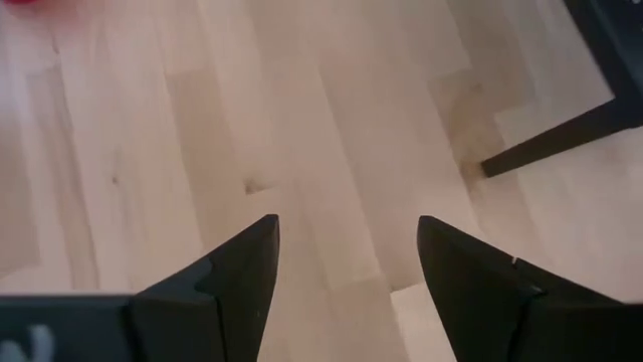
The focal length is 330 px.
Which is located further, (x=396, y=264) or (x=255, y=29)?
(x=255, y=29)

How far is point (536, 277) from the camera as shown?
6.6 cm

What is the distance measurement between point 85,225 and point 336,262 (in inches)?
9.78

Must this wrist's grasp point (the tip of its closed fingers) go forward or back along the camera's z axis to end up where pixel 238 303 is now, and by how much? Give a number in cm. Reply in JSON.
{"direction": "back", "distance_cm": 4.4}

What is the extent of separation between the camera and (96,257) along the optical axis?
1.026ft

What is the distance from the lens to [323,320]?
29.9 centimetres

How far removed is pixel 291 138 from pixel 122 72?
0.650 feet

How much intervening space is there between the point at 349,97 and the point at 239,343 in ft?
0.971

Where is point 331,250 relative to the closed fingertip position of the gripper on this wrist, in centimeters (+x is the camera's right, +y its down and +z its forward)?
(0.0, 4.8, 20.2)

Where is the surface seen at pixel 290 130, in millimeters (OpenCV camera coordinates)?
(-30, -52, 332)

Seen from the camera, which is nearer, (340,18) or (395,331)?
(395,331)

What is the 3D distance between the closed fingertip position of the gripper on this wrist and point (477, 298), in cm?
4.4

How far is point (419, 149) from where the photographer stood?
324mm

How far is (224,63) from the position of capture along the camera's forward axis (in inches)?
13.57

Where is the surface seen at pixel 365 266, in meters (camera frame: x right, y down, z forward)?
(0.043, 0.081, 0.308)

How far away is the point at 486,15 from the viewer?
0.350m

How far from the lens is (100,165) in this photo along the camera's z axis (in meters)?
0.325

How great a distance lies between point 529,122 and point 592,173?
7.5 cm

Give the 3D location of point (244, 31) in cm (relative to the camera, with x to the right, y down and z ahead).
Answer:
(-8.2, -16.3, 35.2)

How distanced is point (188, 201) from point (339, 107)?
17.7cm

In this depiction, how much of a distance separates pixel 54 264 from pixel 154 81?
0.677 ft

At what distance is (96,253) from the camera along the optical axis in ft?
1.028

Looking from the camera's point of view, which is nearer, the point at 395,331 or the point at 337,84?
the point at 395,331

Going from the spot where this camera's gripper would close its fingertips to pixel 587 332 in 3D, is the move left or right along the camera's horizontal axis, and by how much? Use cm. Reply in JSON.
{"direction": "right", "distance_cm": 3.0}

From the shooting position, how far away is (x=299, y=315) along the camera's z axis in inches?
11.84
